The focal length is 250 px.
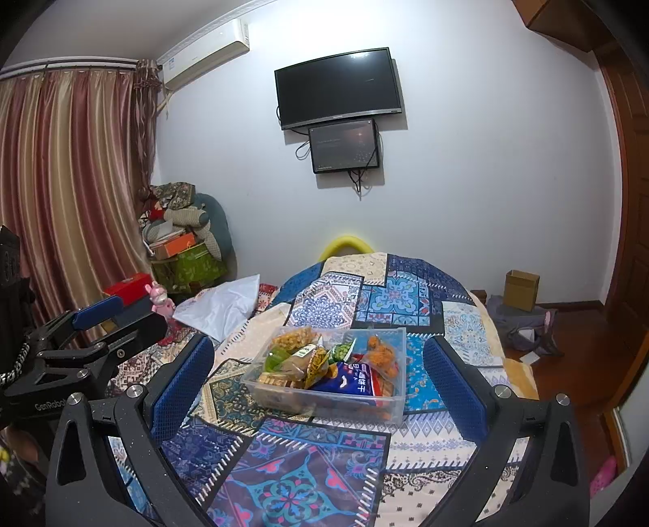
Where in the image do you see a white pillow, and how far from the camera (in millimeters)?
(223, 305), 1052 millimeters

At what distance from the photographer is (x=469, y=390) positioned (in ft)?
0.23

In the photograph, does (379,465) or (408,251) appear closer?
(379,465)

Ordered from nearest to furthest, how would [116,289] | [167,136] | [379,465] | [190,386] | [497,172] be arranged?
[190,386]
[379,465]
[116,289]
[497,172]
[167,136]

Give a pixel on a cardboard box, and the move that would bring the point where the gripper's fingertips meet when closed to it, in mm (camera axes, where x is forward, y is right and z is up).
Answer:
[521, 290], offset (879, 1084, -76)

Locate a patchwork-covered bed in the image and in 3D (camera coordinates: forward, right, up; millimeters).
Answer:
(308, 465), at (262, -12, -265)

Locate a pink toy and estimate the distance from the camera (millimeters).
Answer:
[162,302], 1026 millimeters

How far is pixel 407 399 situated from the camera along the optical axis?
35.5 centimetres

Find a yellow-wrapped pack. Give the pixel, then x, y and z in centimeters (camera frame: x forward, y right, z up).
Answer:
[319, 363], at (34.2, 0.3, -13.4)

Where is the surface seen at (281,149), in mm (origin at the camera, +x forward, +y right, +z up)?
(1479, -231, 774)

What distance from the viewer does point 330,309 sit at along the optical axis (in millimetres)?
658

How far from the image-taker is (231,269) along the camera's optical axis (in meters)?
1.93

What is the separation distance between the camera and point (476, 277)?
1.36 m

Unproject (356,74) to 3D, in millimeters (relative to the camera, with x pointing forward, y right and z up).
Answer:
(1082, 222, 1093)

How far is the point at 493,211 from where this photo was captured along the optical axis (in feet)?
3.86

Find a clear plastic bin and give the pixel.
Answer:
[400,348]

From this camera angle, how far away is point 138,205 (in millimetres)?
1684

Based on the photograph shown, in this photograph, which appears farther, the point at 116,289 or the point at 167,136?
the point at 167,136

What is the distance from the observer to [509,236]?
1.19m

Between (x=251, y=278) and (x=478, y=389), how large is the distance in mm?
1151

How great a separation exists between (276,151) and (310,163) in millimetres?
249

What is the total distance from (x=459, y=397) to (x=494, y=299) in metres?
1.56

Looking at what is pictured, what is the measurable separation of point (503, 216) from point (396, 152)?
2.452ft
